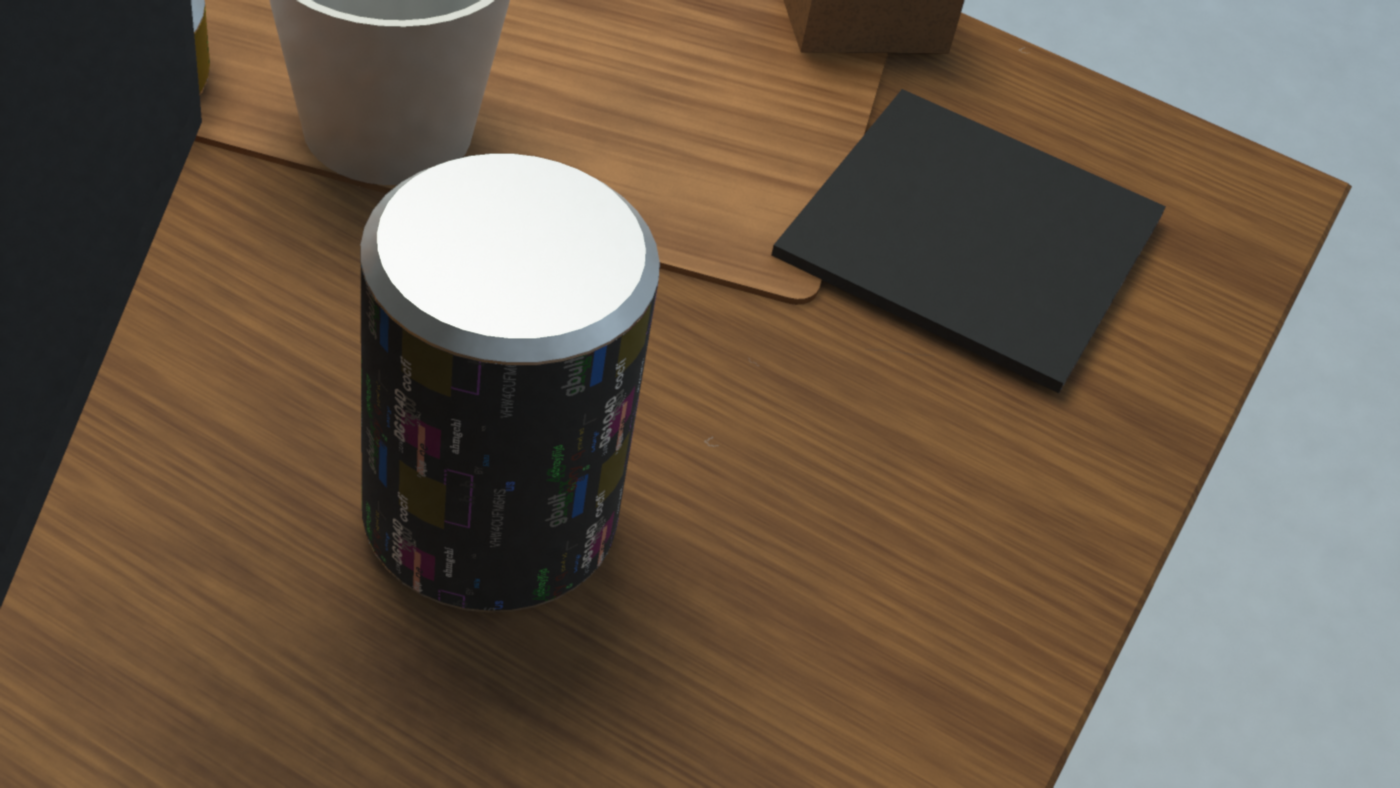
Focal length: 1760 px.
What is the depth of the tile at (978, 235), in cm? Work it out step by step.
Physical size ~ 10.7 cm
Opposite edges: (837, 168), (1112, 299)
Apparent size = sqrt((1112 - 837)**2 + (299 - 168)**2) = 305 px
Depth = focal length * physical size / apparent size = 1760 * 10.7 / 305 = 61.7 cm
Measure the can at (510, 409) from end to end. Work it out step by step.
Physical size ~ 12.6 cm
Opposite edges: (510, 154), (510, 611)
Apparent size = 611 - 154 = 457 px
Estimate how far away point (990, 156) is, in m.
0.649
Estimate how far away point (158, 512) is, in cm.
50.1
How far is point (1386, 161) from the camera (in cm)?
223.1
